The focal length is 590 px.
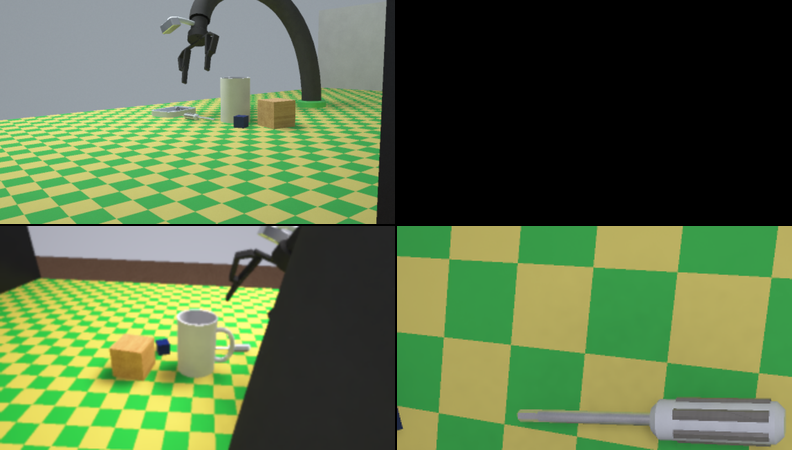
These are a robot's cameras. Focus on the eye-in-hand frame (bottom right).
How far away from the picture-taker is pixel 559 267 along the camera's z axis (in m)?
0.261

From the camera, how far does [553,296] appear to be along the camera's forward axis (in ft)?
0.859

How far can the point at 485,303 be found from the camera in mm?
275

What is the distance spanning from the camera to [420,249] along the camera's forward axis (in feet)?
0.947

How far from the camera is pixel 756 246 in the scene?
23.0 centimetres
